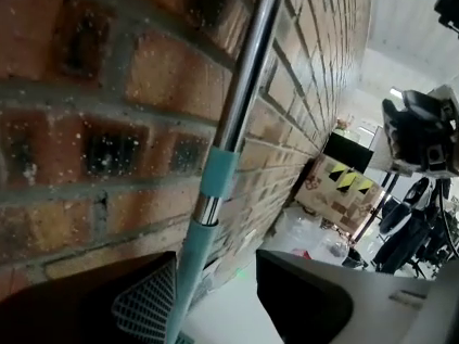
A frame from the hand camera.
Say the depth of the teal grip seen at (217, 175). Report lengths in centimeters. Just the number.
13.0
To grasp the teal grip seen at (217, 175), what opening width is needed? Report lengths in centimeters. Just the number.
2.4
